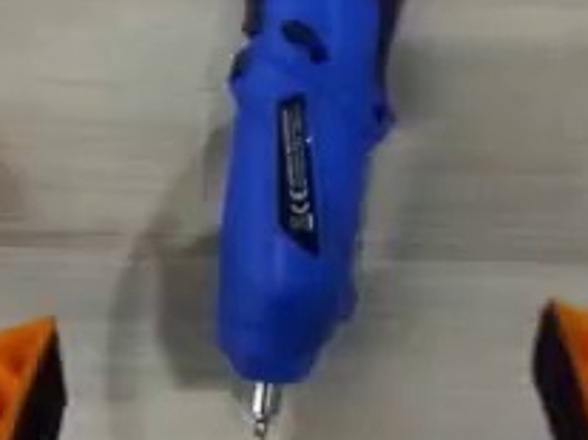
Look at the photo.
Question: Is the separation between the surface at (288, 12) and the camera under 60cm?
Answer: yes

Question: Tell me how far into the scene the blue screwdriver at (308, 78) sits, measured from the camera.
Answer: about 33.8cm

Question: Could you estimate how far the surface at (472, 308) is from the camera?
Answer: about 38.3cm

Question: How distant is the blue screwdriver at (308, 78) from the surface at (382, 61)?
Answer: about 2.9cm

Question: Depth to the surface at (382, 61), please.
Answer: about 35.1cm

Question: Quick check: how far is the surface at (288, 12) from the surface at (472, 308)?
Answer: about 12.8cm

